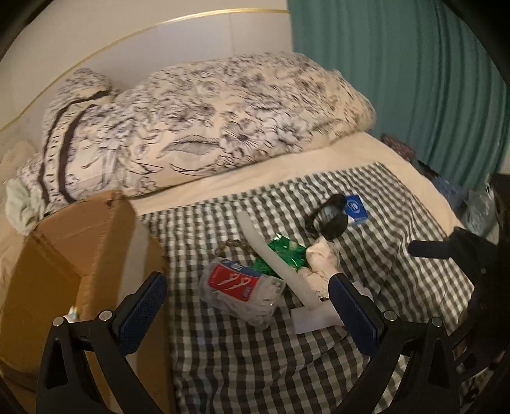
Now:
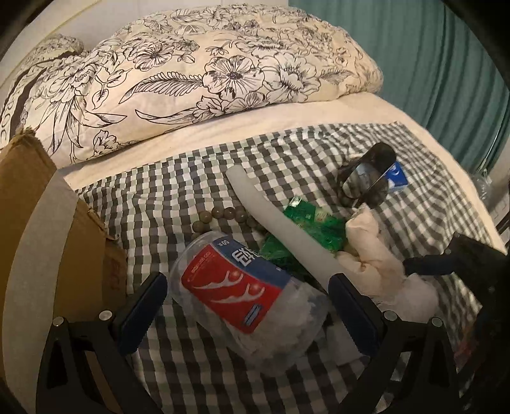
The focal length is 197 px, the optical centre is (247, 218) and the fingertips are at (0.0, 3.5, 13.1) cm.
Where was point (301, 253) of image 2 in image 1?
[275, 268]
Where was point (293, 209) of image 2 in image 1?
[275, 241]
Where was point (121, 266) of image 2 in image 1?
[167, 272]
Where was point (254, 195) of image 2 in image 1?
[252, 231]
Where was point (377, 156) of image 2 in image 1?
[340, 201]
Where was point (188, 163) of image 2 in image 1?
[211, 207]
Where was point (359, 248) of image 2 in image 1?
[311, 264]
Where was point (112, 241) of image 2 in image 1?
[163, 256]
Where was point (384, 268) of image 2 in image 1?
[325, 276]
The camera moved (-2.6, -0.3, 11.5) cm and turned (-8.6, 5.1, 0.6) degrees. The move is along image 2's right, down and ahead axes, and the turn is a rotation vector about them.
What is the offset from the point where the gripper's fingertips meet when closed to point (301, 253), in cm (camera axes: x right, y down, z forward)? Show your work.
Match in image 1: (275, 268)
Lens distortion: small
Without the rotation = (275, 268) rotated by (8.6, -5.1, -0.6) degrees = (257, 237)
Disparity in x = 257 - 301 = -44 px
Pixels from centre = 257 - 247 = 10 px
Depth = (focal length × move right - pixels from centre × move ahead) / disparity = (197 × (-2.6) - 10 × 11.5) / (-44) = (-512.2 - 115) / (-44) = -627.2 / (-44) = 14.3 cm
Right of the camera = (x - centre x) × depth / focal length = (301 - 247) × 14.3 / 197 = 3.9 cm
Down from the camera = (y - centre y) × depth / focal length = (253 - 218) × 14.3 / 197 = 2.5 cm
From the fingertips = (right, down, depth) - fingertips = (3.9, 2.5, 14.3) - (0.0, 3.5, 13.1) = (3.9, -1.0, 1.2) cm
Between the fingers? maybe
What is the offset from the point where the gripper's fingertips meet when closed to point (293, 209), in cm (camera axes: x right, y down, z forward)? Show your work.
Match in image 1: (275, 241)
Lens distortion: small
Without the rotation = (275, 241) rotated by (8.6, -5.1, -0.6) degrees = (257, 211)
Disparity in x = 257 - 293 = -36 px
Pixels from centre = 257 - 247 = 10 px
Depth = (focal length × move right - pixels from centre × move ahead) / disparity = (197 × (-2.6) - 10 × 11.5) / (-36) = (-512.2 - 115) / (-36) = -627.2 / (-36) = 17.4 cm
Right of the camera ≈ 4.2 cm
Down from the camera ≈ -0.9 cm
From the fingertips = (right, down, depth) - fingertips = (4.2, -0.9, 17.4) - (0.0, 3.5, 13.1) = (4.2, -4.4, 4.3) cm
Between the fingers? no
